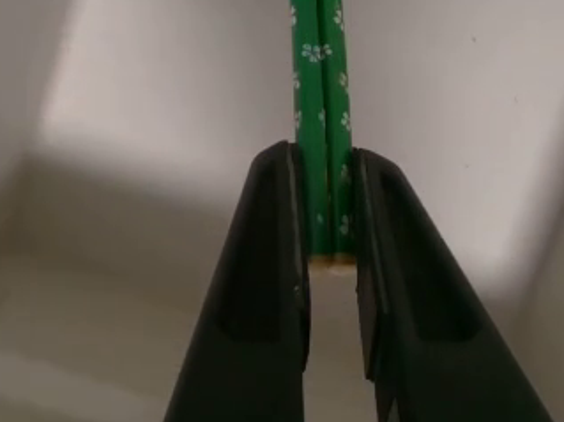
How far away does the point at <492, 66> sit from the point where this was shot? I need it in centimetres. Around 34.8 cm
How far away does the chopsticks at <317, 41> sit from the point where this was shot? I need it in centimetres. Around 13.9 cm
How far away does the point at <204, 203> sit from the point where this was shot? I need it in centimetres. Around 35.8 cm
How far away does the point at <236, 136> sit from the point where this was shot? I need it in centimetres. Around 35.0 cm
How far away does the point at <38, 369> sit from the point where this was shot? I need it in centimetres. Around 24.4 cm
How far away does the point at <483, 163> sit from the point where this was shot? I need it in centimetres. Around 35.9 cm
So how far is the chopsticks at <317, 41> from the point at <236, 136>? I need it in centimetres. Around 21.4 cm
